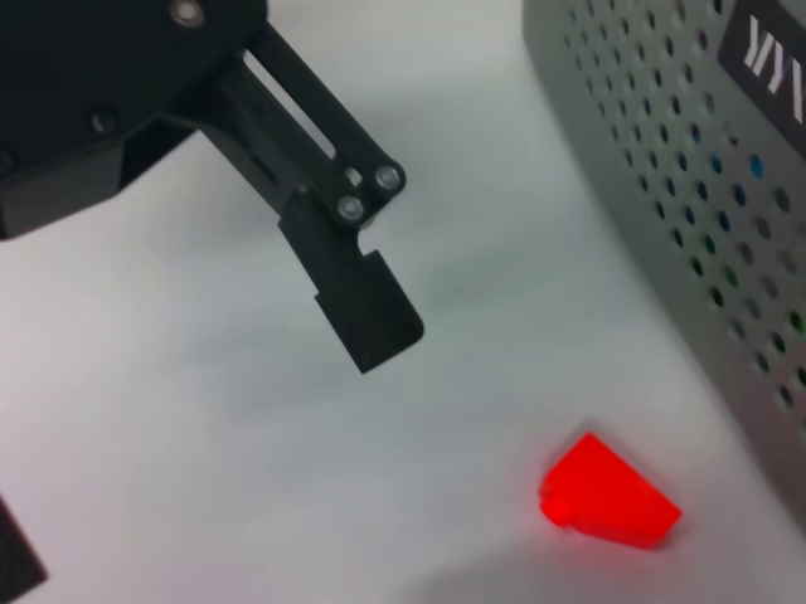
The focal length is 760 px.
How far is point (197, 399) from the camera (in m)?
0.230
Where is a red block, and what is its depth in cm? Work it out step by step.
Pixel: (608, 492)
Edges: (583, 533), (636, 471)
Span in the image = √((636 − 583)² + (533 − 471)²) = 82 px
True span ≈ 2.2 cm
Depth = focal length × true span / span in the image = 760 × 2.2 / 82 = 20.4 cm
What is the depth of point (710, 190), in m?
0.189
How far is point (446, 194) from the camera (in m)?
0.266
